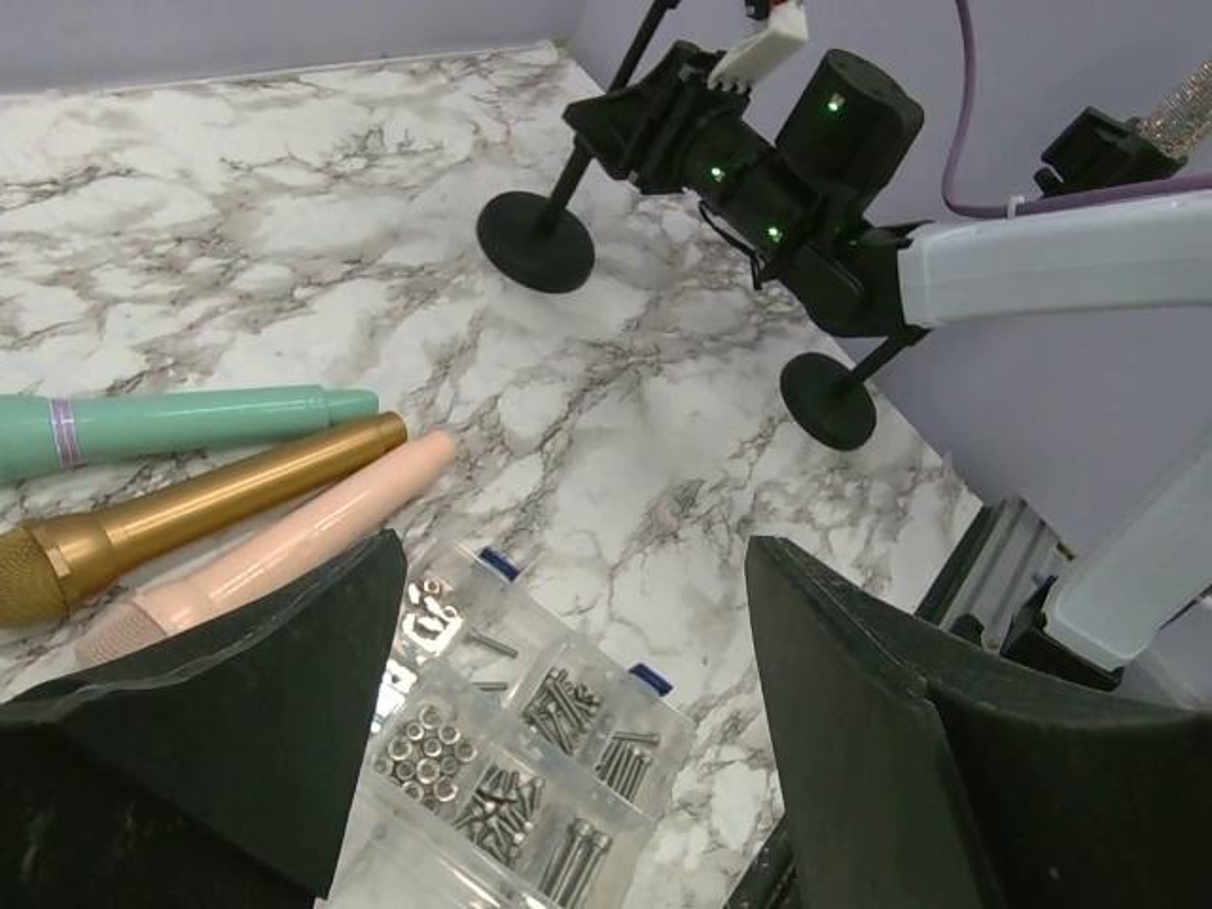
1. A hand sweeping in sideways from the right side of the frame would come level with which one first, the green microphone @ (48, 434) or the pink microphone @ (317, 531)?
the pink microphone
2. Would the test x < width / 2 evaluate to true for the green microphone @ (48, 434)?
yes
